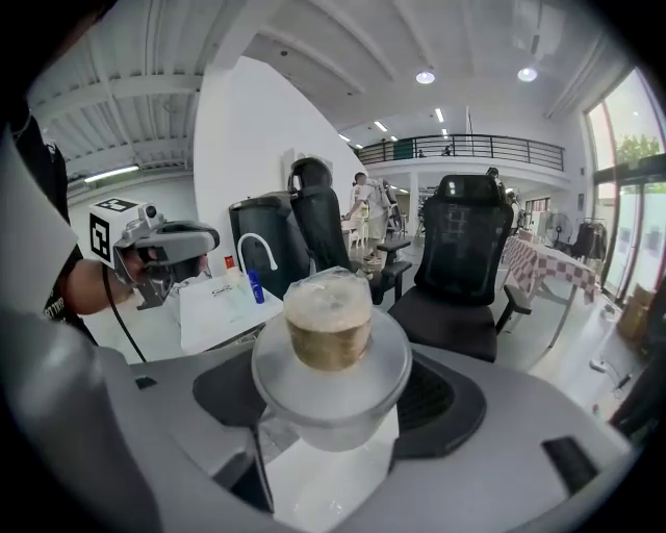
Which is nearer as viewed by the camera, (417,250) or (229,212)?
(229,212)

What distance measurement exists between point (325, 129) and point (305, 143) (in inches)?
28.69

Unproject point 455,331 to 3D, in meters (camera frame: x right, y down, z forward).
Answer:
(0.516, 0.283, 0.547)

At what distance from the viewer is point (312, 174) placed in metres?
0.671

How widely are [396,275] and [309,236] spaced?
50.6 centimetres

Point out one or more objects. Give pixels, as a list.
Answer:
- bottle (329, 325)

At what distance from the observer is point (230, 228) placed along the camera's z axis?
1191 millimetres

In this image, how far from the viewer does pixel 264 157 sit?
194.6cm

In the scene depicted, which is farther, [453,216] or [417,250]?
[417,250]

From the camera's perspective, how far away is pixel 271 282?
1.188 meters

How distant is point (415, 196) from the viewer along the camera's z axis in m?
4.832

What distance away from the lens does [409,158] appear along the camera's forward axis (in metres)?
4.484

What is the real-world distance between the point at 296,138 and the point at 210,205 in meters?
2.119

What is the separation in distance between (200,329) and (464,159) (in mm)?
6534

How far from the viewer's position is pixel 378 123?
4.418 metres

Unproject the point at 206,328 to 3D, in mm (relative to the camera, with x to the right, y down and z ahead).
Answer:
(-582, 287, 571)

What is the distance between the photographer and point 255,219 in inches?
41.25

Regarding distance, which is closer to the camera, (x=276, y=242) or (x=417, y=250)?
(x=276, y=242)
